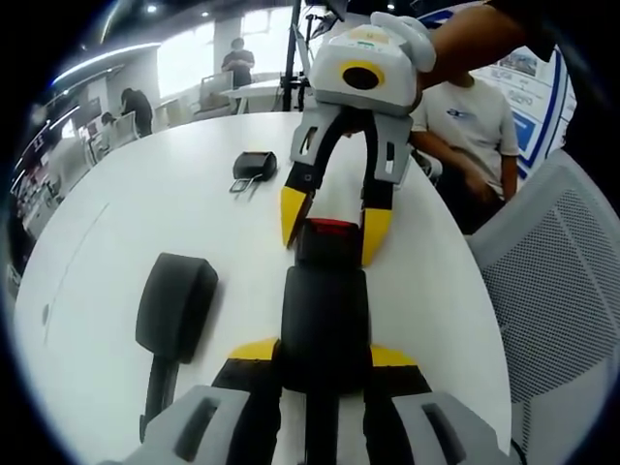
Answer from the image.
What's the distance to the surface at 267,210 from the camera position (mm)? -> Approximately 209 millimeters
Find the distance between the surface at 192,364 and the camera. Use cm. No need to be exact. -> Approximately 10 centimeters
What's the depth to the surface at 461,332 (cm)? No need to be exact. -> Approximately 13 centimeters
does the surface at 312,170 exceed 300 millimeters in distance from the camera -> No
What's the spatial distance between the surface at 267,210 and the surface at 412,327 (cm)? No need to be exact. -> Approximately 18 centimeters
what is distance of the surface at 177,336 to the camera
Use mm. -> Approximately 97 millimeters
